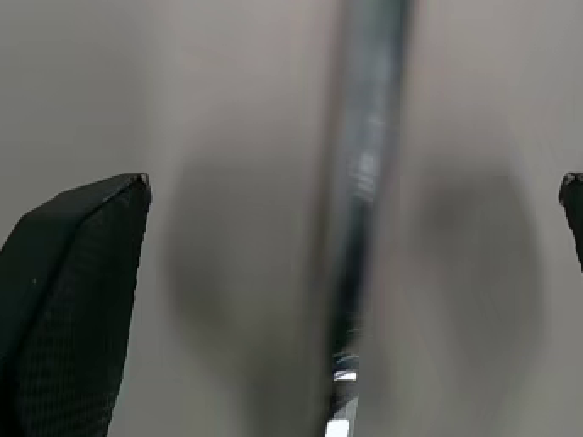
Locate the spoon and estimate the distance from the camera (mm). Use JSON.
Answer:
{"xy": [363, 151], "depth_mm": 112}

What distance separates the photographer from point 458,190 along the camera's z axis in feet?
0.36

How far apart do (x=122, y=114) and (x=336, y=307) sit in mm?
48

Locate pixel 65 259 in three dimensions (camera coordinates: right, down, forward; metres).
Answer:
(-0.023, 0.004, 0.070)

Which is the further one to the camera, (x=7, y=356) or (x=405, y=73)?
(x=405, y=73)

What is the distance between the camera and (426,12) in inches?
4.58

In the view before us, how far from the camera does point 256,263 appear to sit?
109 millimetres

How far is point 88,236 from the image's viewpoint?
76 millimetres

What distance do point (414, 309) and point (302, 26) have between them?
0.170 ft

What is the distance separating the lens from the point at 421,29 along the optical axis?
0.12 metres

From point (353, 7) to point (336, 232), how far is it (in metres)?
0.04

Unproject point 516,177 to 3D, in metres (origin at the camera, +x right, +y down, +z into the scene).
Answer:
(0.037, -0.007, 0.112)

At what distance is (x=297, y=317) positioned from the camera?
10.7 cm

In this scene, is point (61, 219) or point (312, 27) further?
point (312, 27)

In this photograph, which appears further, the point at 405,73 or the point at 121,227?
the point at 405,73

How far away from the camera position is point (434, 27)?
0.12m

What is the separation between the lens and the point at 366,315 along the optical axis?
0.352 feet

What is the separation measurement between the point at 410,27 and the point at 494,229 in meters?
0.04
